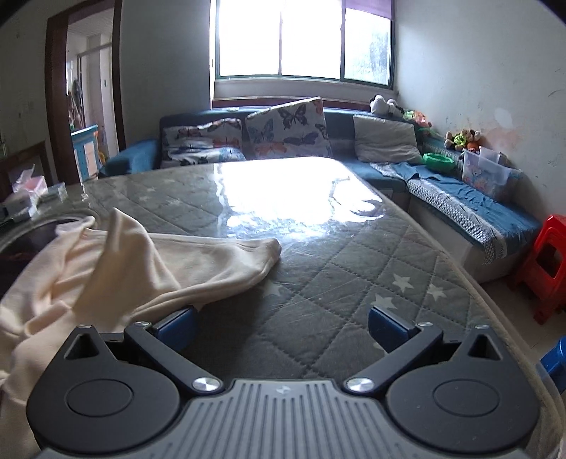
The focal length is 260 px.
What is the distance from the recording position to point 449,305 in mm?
214

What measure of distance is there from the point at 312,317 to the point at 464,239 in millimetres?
1332

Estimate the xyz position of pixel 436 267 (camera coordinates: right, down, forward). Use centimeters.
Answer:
(17.5, 2.5, 26.5)

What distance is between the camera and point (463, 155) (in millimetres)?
1562

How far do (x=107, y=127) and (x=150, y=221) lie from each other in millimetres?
4391

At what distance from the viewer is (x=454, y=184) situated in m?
1.488

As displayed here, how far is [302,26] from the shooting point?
6.887ft

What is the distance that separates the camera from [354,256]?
28.2 cm

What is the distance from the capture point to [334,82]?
2.406m

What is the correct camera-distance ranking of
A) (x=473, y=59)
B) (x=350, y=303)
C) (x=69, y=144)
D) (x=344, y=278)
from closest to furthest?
(x=350, y=303) < (x=344, y=278) < (x=473, y=59) < (x=69, y=144)

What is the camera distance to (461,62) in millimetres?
1446

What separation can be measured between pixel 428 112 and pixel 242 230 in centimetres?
267.4

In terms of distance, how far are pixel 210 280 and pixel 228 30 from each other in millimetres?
2970

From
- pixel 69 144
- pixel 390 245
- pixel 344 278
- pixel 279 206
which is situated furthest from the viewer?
pixel 69 144

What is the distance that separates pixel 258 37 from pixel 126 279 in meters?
2.963

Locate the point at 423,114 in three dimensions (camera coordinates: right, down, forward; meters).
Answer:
(1.432, -1.350, 2.175)

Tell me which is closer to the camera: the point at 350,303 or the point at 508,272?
the point at 350,303

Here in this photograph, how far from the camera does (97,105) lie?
2937 mm

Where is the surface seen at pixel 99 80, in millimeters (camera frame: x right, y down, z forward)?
(-2930, -2616, 2736)

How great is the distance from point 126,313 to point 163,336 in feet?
0.384

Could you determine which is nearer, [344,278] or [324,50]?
[344,278]

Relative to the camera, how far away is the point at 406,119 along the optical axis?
6.726 ft

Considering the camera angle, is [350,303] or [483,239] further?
[483,239]
